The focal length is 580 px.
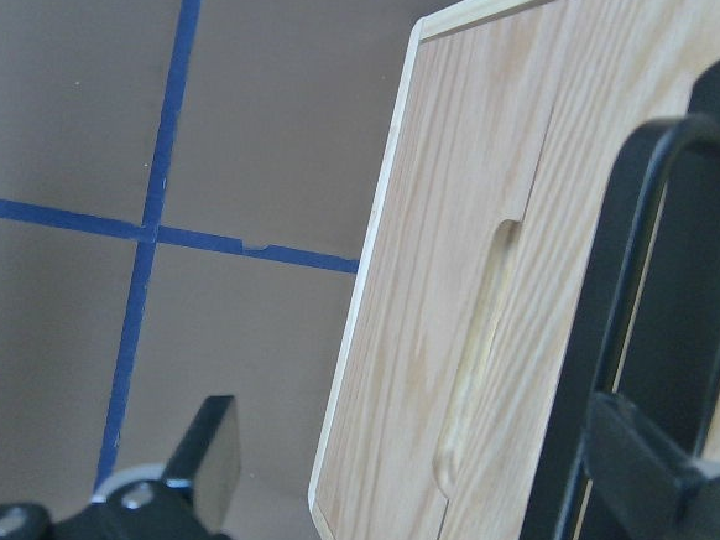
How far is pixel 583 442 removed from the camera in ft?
0.474

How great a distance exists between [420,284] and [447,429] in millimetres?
77

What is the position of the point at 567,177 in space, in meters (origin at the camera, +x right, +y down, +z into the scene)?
(0.076, -0.034, 0.210)

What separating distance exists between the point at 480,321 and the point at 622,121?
0.099 meters

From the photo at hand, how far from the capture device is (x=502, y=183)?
249mm

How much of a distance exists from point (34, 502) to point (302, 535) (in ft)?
0.582

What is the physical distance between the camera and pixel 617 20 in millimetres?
198

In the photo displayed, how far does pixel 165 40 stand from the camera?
1.046ft

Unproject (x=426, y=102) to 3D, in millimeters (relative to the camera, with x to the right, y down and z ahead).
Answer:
(38, -96, 330)

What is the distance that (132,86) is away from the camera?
0.319 metres

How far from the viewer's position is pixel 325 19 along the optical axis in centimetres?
34.4

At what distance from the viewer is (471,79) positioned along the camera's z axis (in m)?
0.286

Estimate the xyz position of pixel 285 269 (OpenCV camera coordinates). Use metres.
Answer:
(-0.048, 0.000, 0.370)

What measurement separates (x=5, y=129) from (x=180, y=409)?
0.188m

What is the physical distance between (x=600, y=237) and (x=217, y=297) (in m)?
0.262

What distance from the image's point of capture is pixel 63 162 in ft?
1.036

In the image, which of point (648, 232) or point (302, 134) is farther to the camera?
point (302, 134)

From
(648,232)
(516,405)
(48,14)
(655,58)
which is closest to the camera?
(648,232)

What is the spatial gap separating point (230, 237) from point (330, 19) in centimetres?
14.4

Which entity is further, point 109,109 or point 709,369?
point 109,109

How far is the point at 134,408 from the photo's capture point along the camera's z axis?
358 mm

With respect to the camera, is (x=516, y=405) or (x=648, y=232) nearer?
(x=648, y=232)

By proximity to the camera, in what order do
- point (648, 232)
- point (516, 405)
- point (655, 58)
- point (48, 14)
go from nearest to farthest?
1. point (648, 232)
2. point (655, 58)
3. point (516, 405)
4. point (48, 14)
